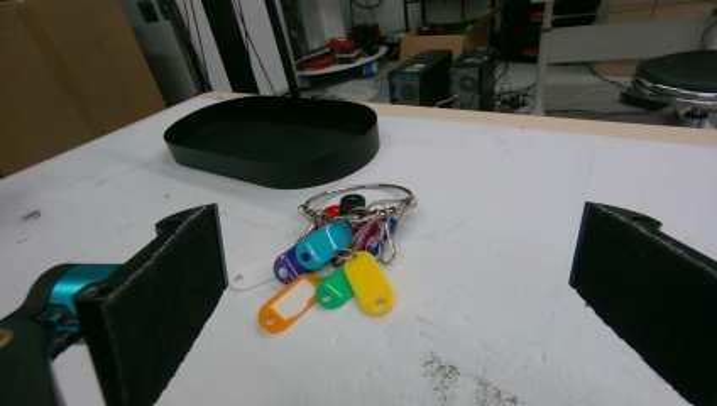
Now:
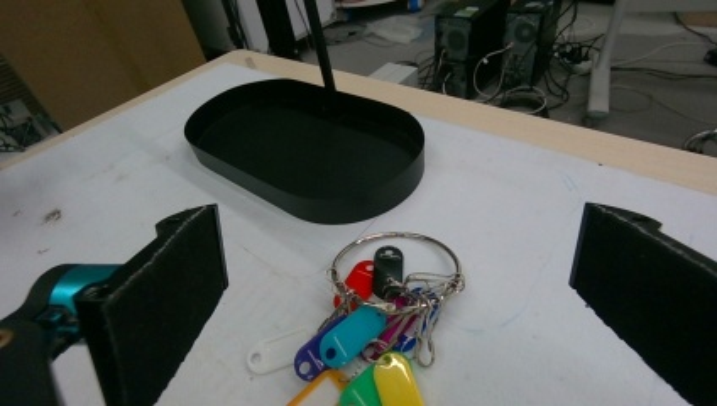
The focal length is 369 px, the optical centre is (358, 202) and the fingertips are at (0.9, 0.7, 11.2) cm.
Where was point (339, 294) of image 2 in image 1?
[310, 221]
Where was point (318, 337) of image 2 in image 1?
[294, 246]
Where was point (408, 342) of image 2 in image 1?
[372, 249]
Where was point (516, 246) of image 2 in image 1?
[459, 181]
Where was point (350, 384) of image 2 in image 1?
[324, 280]
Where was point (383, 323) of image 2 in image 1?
[349, 237]
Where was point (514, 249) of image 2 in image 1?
[457, 183]
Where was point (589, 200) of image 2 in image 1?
[515, 149]
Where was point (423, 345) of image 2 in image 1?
[385, 248]
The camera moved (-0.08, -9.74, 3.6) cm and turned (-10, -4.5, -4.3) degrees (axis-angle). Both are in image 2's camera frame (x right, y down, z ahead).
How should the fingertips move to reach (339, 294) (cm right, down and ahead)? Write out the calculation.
Match in image 1: (310, 221)
Lens distortion: small
Corrected for the turn = (310, 221) rotated by (10, 4.5, 4.3) degrees = (340, 154)
Shift in y = 154 - 294 = -140 px
Pixels from centre = 154 - 202 = -48 px
Depth = (focal length * move down - pixels from centre * move ahead) / shift = (369 * (-9.74) - (-48) * 3.6) / (-140) = (-3594.06 - (-172.8)) / (-140) = -3421.26 / (-140) = 24.4 cm
Right of the camera = (x - centre x) * depth / focal length = (339 - 358) * 24.4 / 369 = -1.3 cm
Down from the camera = (y - centre y) * depth / focal length = (294 - 202) * 24.4 / 369 = 6.1 cm
Offset = (right, down, depth) - fingertips = (-1.3, 6.1, 24.4) - (0.9, 0.7, 11.2) = (-2.2, 5.4, 13.2) cm
Between the fingers? no
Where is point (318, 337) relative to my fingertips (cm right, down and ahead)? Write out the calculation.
Match in image 1: (294, 246)
Lens distortion: small
Corrected for the turn = (294, 246) rotated by (10, 4.5, 4.3) degrees = (323, 178)
Shift in y = 178 - 337 = -159 px
Pixels from centre = 178 - 202 = -24 px
Depth = (focal length * move down - pixels from centre * move ahead) / shift = (369 * (-9.74) - (-24) * 3.6) / (-159) = (-3594.06 - (-86.4)) / (-159) = -3507.66 / (-159) = 22.1 cm
Right of the camera = (x - centre x) * depth / focal length = (318 - 358) * 22.1 / 369 = -2.4 cm
Down from the camera = (y - centre y) * depth / focal length = (337 - 202) * 22.1 / 369 = 8.1 cm
Offset = (right, down, depth) - fingertips = (-2.4, 8.1, 22.1) - (0.9, 0.7, 11.2) = (-3.3, 7.4, 10.9) cm
Between the fingers? no
